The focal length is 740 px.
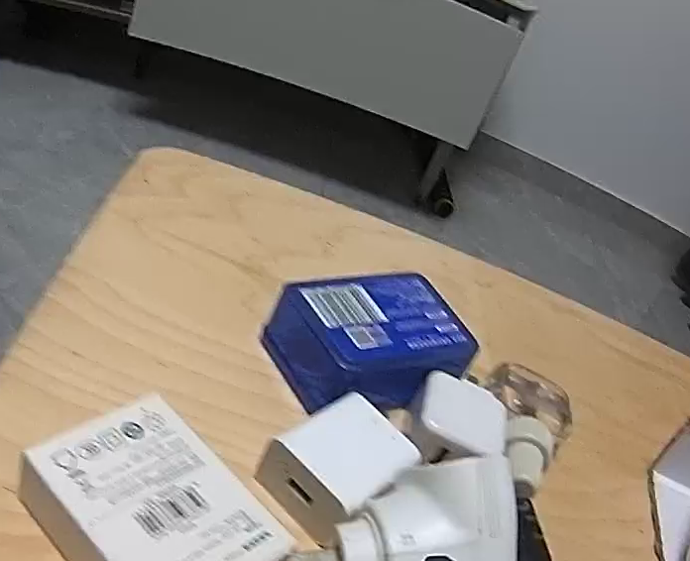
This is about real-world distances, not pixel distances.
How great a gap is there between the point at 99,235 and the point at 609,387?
0.311 meters

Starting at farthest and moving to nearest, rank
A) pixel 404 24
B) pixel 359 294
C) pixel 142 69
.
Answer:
pixel 142 69 > pixel 404 24 > pixel 359 294

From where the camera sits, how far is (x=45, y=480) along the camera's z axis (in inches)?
8.10

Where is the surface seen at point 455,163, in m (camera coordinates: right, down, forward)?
(0.259, -0.273, 1.687)

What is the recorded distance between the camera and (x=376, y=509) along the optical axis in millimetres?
240

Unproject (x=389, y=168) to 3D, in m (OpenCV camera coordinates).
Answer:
(0.096, -0.235, 1.533)

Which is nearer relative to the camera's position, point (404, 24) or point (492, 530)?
point (492, 530)

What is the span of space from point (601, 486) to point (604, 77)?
148.7 cm

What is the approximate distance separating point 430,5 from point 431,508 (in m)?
1.028

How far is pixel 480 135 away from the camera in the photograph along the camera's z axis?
174.8 centimetres

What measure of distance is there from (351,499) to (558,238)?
1456 millimetres

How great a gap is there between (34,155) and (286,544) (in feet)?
3.442

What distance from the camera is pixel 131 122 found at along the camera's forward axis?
130.1 cm

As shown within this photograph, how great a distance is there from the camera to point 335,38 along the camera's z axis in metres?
1.155

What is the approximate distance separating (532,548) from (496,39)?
1.017m

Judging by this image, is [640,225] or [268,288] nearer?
[268,288]

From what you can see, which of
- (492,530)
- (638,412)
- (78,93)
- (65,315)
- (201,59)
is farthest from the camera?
(201,59)

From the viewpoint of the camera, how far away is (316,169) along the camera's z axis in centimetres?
140.4

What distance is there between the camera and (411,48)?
1161 mm

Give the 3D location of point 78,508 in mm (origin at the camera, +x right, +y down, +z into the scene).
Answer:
(-78, 67, 201)

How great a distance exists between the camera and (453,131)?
1.241 metres

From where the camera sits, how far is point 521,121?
1.731 meters

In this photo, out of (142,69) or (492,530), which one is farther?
(142,69)
